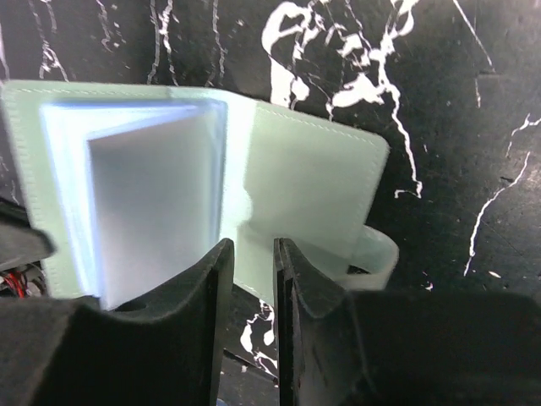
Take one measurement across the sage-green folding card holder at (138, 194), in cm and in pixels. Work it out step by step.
True size ≈ 14.3 cm
Opposite edges: (24, 194), (373, 194)
Size in the image = 373 - 24 = 349 px
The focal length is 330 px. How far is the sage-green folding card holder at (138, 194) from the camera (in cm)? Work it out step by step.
Distance = focal length * true size / size in the image = 330 * 14.3 / 349 = 13.5 cm
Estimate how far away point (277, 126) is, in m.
0.144
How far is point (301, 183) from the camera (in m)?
0.149
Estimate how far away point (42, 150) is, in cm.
12.6
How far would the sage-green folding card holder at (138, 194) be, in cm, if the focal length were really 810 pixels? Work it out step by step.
Distance = focal length * true size / size in the image = 810 * 14.3 / 349 = 33.2 cm
